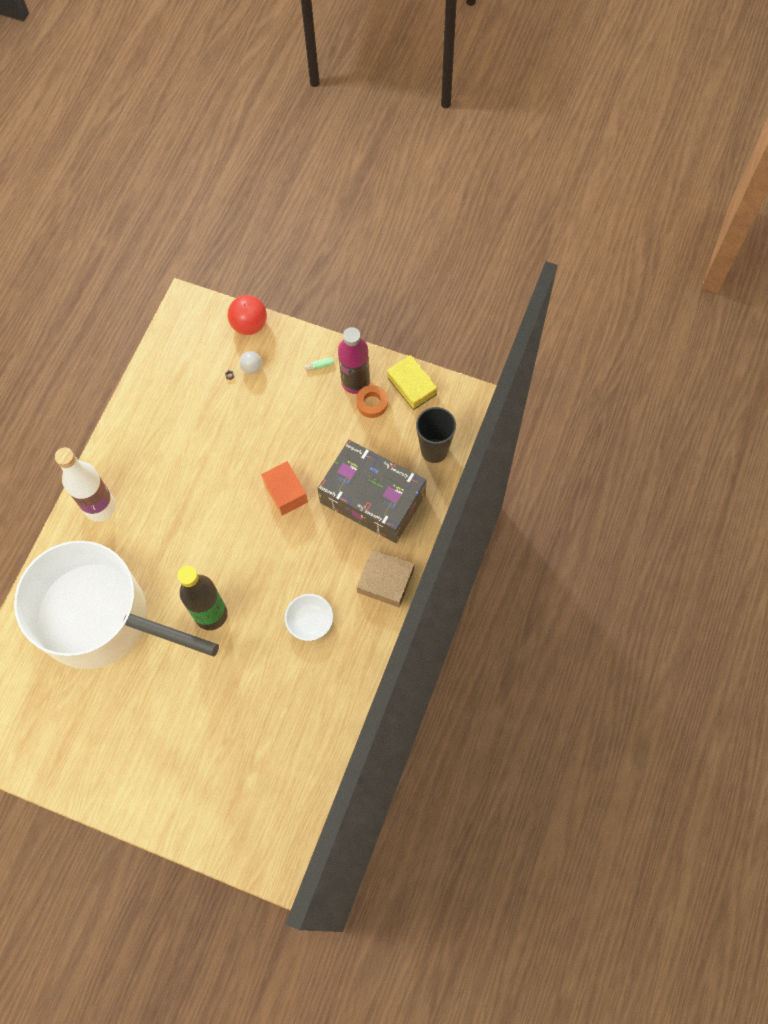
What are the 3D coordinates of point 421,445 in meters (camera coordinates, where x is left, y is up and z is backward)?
(-0.068, 0.120, -2.012)

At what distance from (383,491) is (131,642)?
1.680ft

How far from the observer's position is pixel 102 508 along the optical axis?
78.67 inches

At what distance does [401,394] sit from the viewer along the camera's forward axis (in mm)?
2117

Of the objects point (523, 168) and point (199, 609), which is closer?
point (199, 609)

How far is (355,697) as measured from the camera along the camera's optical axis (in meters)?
1.918

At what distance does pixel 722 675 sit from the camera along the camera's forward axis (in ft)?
8.367

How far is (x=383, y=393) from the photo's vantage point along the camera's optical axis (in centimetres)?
210.3

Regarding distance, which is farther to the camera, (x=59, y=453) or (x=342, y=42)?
(x=342, y=42)

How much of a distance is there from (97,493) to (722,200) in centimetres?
194.5

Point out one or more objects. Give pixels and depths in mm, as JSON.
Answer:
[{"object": "pot", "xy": [88, 607], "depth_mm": 1979}]

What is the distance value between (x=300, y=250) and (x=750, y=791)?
174.9 cm

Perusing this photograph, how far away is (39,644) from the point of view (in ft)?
6.216

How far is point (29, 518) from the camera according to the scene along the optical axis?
271.6cm

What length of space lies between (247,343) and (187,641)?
0.645 m

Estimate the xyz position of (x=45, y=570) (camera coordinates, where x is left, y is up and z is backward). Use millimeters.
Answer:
(590, -102, -1943)

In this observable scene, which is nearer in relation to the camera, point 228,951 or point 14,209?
point 228,951

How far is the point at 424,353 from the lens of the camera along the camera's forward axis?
2.858m
